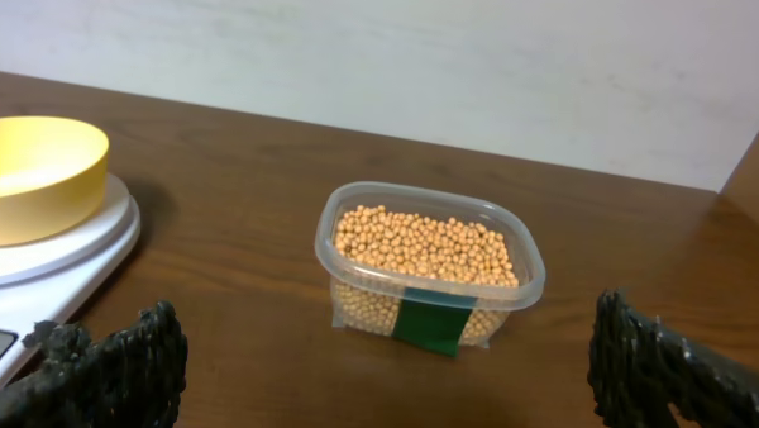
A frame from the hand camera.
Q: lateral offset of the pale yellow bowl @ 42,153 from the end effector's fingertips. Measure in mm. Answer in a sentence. Lining my fingers up with the pale yellow bowl @ 42,153 takes a sideways move of 265 millimetres left.
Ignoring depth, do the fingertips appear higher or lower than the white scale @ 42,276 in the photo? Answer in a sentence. In the photo, the fingertips appear lower than the white scale @ 42,276.
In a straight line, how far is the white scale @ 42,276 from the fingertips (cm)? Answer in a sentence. The distance from the fingertips to the white scale @ 42,276 is 28.4 centimetres.
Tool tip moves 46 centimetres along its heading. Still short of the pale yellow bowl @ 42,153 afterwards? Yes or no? No.
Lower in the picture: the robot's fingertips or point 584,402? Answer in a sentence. In the picture, point 584,402 appears lower than the robot's fingertips.
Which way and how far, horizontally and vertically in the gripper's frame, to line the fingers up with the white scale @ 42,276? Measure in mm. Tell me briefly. Go 224 millimetres left and 88 millimetres down.
